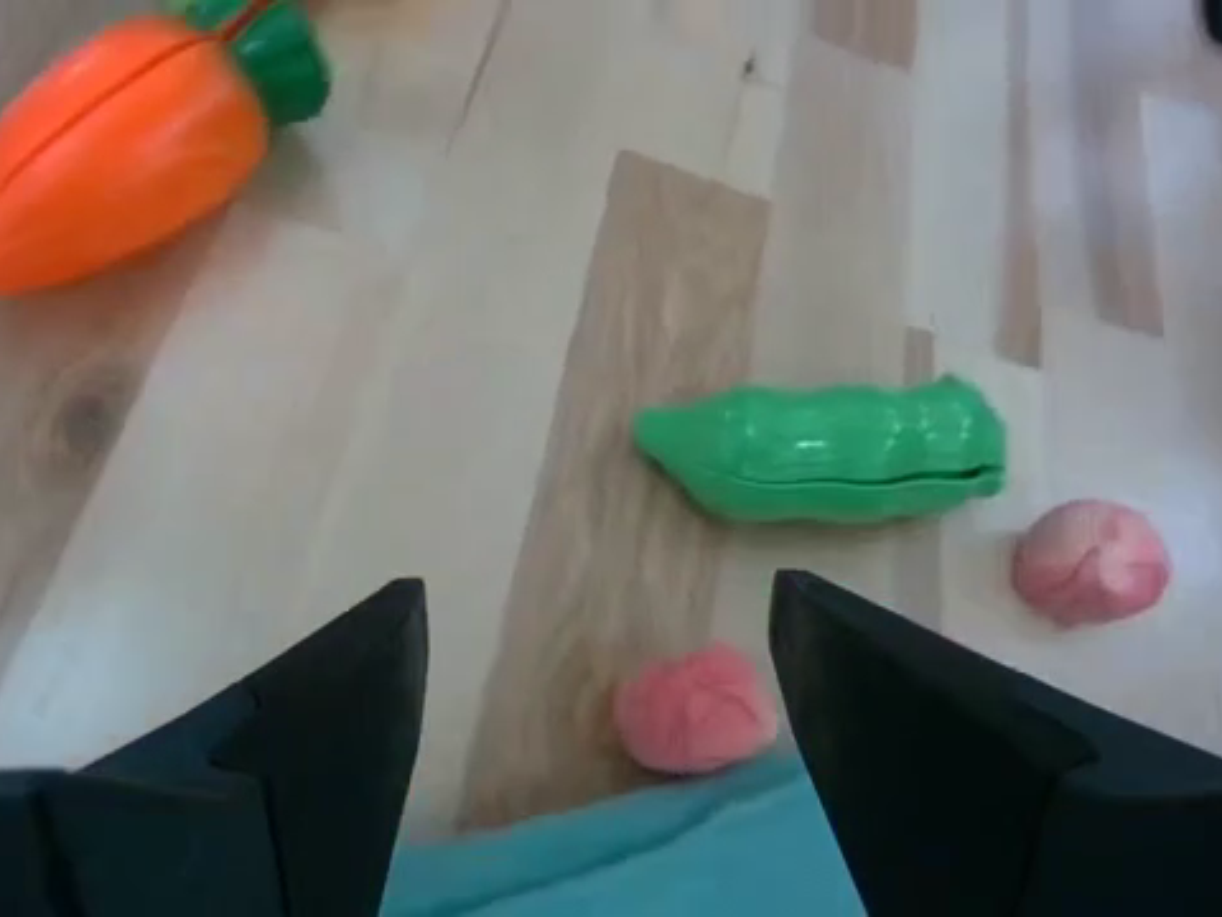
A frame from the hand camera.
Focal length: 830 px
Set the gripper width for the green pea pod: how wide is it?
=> 29 mm
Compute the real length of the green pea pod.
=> 84 mm
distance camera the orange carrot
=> 158 mm
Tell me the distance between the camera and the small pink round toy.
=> 154 mm
